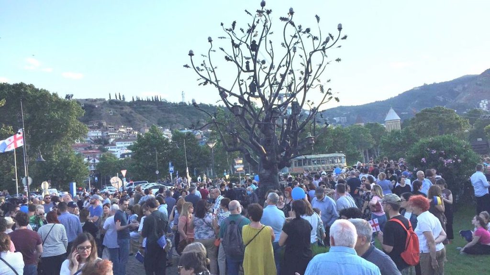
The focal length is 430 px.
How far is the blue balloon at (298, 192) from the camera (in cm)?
837.5
